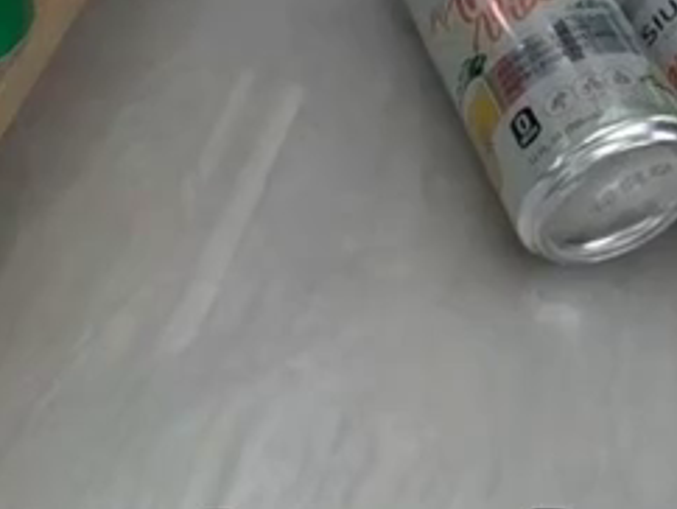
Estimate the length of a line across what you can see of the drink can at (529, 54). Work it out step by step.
Physical span ≈ 5.2 cm
Edges: (450, 94), (616, 11)
Apparent span = sqrt((616 - 450)^2 + (94 - 11)^2) = 186 px
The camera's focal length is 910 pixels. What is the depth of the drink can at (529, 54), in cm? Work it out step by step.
Depth = focal length * physical span / apparent span = 910 * 5.2 / 186 = 25.4 cm
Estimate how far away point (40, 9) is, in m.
0.266
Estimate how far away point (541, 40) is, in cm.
25.9
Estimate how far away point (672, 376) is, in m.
0.273
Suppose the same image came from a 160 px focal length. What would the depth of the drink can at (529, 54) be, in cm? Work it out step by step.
Depth = focal length * physical span / apparent span = 160 * 5.2 / 186 = 4.5 cm
